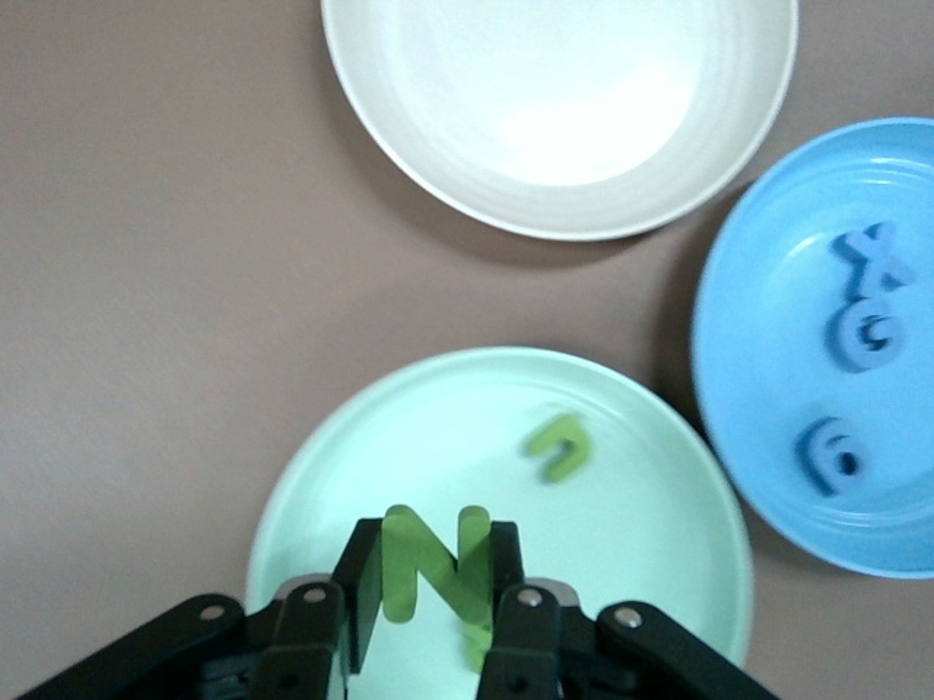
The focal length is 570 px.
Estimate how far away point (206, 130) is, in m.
0.239
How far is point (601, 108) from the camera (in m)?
0.254
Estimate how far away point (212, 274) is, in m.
0.238
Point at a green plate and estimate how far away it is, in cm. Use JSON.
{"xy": [644, 524], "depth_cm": 24.8}
